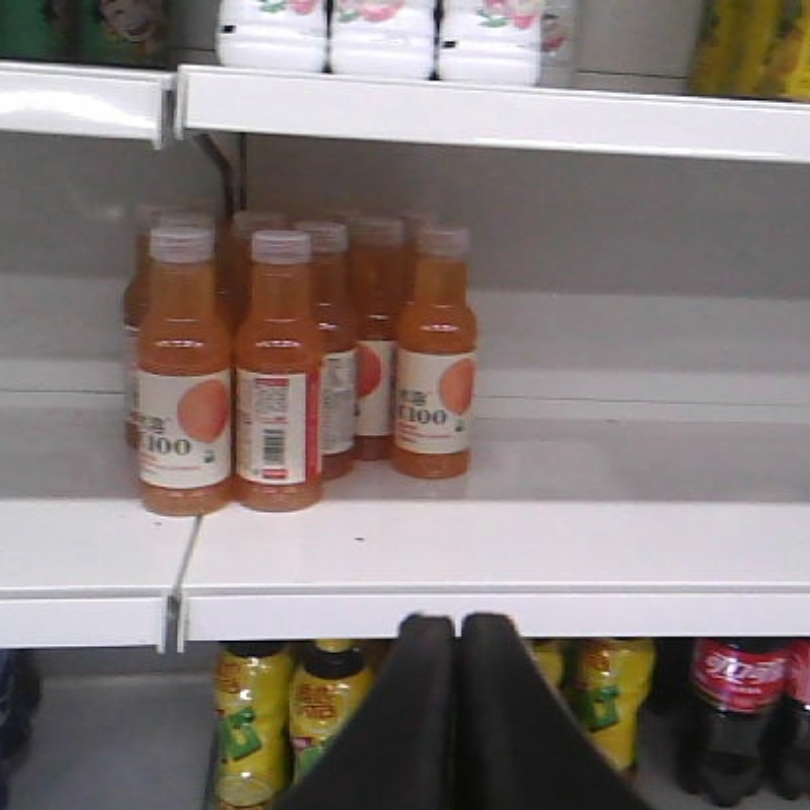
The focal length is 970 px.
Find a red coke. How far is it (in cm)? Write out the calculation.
Pixel: (740, 675)
Edge pixels: (690, 713), (764, 724)
Size in pixels = sqrt((764 - 690)^2 + (724 - 713)^2) = 75 px
Real size: about 6.3 cm
Distance from the camera = focal length * real size / size in pixels = 970 * 6.3 / 75 = 81.5 cm
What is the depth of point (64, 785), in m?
0.858
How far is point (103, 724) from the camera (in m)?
0.937
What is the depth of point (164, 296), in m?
0.648
